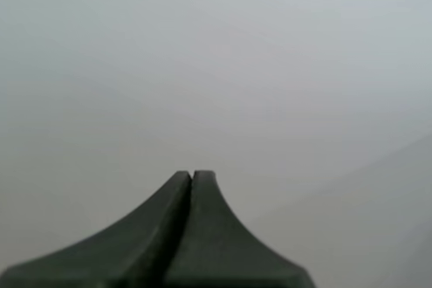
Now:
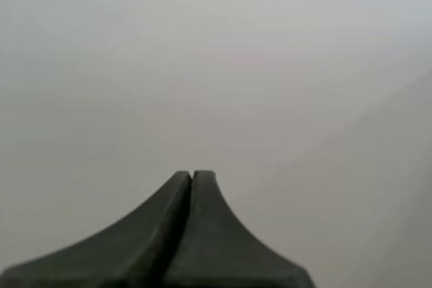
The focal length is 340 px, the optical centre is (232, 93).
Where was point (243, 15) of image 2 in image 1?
[262, 47]
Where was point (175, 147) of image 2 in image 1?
[175, 170]
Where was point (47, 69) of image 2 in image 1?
[57, 75]
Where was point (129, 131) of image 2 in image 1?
[130, 148]
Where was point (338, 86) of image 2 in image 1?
[348, 130]
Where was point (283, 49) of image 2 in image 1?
[297, 86]
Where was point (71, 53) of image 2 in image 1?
[83, 62]
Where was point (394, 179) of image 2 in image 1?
[395, 232]
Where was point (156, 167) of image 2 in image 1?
[152, 188]
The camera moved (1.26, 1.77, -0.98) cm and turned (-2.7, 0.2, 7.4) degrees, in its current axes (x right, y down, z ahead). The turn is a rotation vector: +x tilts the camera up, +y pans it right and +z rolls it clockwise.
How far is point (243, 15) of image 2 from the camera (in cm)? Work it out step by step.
Match in image 1: (262, 47)
Lens distortion: small
Corrected for the turn = (262, 47) rotated by (2.7, -0.2, -7.4) degrees = (254, 27)
Shift in y = 27 - 15 = 12 px
Pixels from centre = 27 - 93 = -66 px
Depth = (focal length * move down - pixels from centre * move ahead) / shift = (340 * 1.77 - (-66) * (-0.98)) / 12 = (601.8 - 64.68) / 12 = 537.12 / 12 = 44.8 cm
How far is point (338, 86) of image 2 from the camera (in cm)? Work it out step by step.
Match in image 1: (348, 130)
Lens distortion: small
Corrected for the turn = (348, 130) rotated by (2.7, -0.2, -7.4) degrees = (349, 99)
Shift in y = 99 - 86 = 13 px
Pixels from centre = 99 - 93 = 6 px
Depth = (focal length * move down - pixels from centre * move ahead) / shift = (340 * 1.77 - 6 * (-0.98)) / 13 = (601.8 - (-5.88)) / 13 = 607.68 / 13 = 46.7 cm
